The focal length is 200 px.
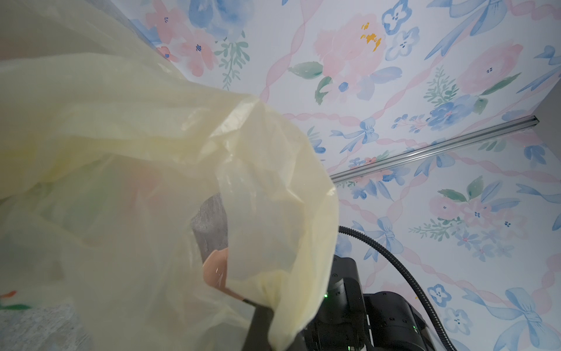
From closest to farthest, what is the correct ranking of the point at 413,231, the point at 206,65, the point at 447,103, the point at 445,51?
the point at 206,65 → the point at 445,51 → the point at 447,103 → the point at 413,231

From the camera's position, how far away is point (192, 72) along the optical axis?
0.463 metres

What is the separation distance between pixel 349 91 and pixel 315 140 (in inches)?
8.29

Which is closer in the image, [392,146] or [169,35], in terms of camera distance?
[169,35]

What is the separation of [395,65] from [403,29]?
0.088m

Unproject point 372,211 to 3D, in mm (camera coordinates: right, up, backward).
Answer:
(431, -139, -882)

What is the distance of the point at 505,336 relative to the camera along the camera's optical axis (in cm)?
58.6

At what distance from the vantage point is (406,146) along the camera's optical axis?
0.841 m

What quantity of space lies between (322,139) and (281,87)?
0.280 metres

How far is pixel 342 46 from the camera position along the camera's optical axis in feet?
1.510

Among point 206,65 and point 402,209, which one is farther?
point 402,209

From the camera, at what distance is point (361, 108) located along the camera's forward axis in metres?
0.635

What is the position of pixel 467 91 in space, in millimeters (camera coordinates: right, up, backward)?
(604, 258, -620)

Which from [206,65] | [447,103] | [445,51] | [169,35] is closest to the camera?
[169,35]

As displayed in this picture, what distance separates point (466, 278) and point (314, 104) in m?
0.759

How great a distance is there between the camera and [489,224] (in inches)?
27.51

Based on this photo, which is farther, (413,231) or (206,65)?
(413,231)

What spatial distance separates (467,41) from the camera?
0.484 m

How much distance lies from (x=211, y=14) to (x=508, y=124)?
109.1 centimetres

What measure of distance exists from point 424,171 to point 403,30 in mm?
606

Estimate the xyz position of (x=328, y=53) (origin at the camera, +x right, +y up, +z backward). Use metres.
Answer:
(0.125, 0.283, -0.472)

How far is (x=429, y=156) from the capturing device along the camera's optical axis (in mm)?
861

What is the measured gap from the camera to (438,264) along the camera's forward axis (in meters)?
0.716
